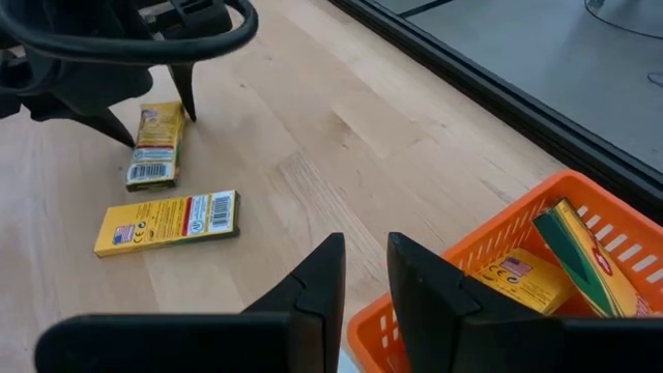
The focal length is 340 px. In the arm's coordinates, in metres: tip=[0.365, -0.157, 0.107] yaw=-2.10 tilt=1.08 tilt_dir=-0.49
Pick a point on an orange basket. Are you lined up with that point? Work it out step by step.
Orange basket: pixel (629, 234)
Going straight down, the gripper lands at: (366, 304)
Error right in the image ~ 0.134 m
Error up in the image ~ 0.036 m
Image right, in the arm's axes = (cos(yaw), sin(yaw)) = (cos(-2.10), sin(-2.10)) = (-0.505, -0.863)
Image up, in the arm's axes = (-sin(yaw), cos(yaw)) = (0.863, -0.505)
Move = error right * image right + error up * image up = 0.134 * (-0.505, -0.863) + 0.036 * (0.863, -0.505) = (-0.037, -0.134) m
New position = tip + move = (0.365, -0.157) + (-0.037, -0.134) = (0.328, -0.291) m
Distance to move = sqrt((-0.037)**2 + (-0.134)**2) = 0.139 m
Lined up (within 0.02 m)? 0.139 >= 0.02, so no
